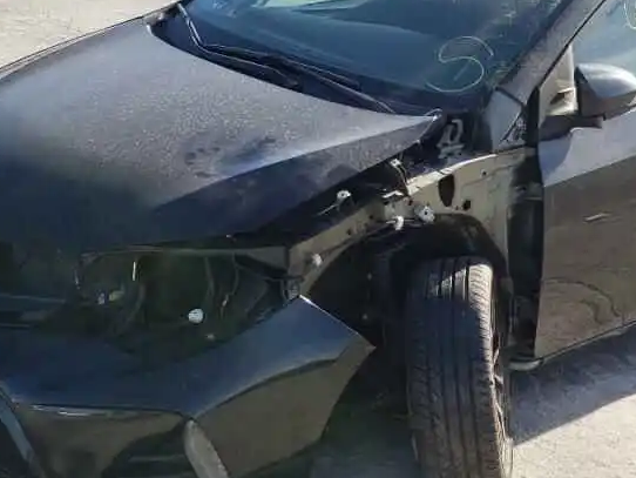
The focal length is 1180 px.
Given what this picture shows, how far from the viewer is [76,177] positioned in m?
2.98

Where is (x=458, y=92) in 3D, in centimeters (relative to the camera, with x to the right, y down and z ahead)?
(40, -42, 337)

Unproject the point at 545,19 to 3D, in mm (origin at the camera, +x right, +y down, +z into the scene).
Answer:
(683, -660, 3511)

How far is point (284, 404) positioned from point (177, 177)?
62 cm

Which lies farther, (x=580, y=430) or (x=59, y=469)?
(x=580, y=430)

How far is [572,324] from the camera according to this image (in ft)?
11.8

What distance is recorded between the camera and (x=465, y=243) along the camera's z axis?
3.31 m

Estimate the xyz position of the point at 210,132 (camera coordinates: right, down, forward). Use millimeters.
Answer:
(-285, -285, 3145)

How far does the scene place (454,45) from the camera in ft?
11.7

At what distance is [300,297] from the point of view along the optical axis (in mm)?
2920

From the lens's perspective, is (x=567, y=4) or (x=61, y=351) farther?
(x=567, y=4)

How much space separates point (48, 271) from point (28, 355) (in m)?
0.23

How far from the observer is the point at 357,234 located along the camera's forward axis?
3004 millimetres

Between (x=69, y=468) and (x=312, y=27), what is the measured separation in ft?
5.75

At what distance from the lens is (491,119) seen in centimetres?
329

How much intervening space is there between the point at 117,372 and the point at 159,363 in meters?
0.10

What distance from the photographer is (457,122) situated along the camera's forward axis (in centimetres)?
328

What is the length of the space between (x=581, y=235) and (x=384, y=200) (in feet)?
2.55

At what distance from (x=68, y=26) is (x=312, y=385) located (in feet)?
22.6

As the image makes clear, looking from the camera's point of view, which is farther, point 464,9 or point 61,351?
point 464,9

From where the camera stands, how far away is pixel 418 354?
311 centimetres
